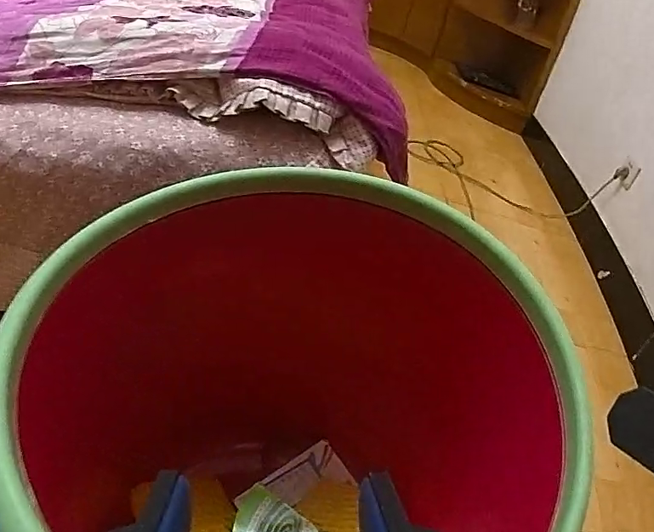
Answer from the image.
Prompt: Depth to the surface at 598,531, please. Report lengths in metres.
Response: around 0.805 m

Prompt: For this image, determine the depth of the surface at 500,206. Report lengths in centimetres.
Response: around 163.2 cm

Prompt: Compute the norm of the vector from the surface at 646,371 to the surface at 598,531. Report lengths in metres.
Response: around 0.515 m

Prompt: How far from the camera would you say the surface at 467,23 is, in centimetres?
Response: around 231.5 cm

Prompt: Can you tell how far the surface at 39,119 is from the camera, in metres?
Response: around 0.545 m

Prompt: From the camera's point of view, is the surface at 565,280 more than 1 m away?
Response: yep

